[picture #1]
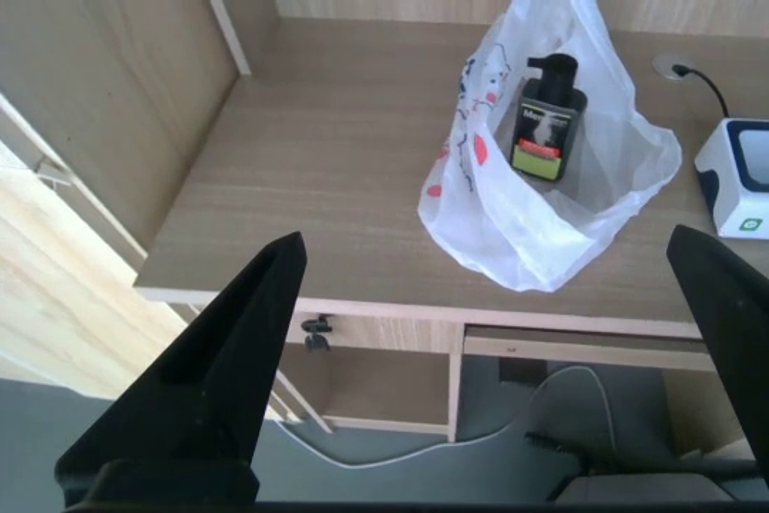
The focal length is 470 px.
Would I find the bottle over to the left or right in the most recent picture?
right
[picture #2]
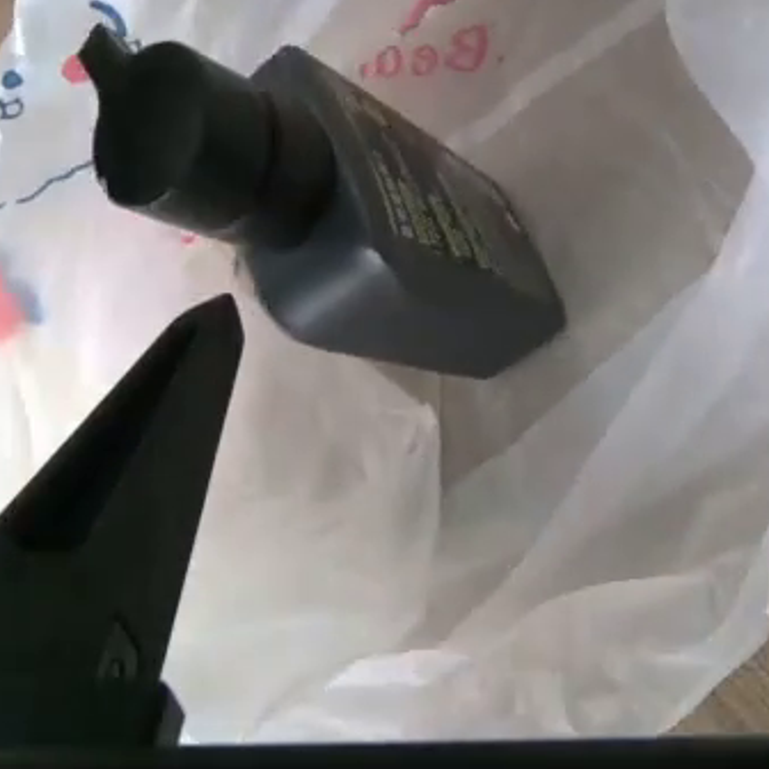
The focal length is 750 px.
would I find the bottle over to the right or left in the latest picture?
left
